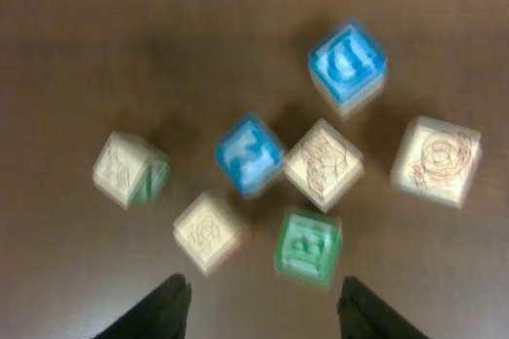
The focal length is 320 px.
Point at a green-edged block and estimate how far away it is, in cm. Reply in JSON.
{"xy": [309, 245], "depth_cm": 16.7}
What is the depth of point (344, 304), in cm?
9.0
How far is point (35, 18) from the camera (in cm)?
25.7
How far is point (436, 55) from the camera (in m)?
0.182
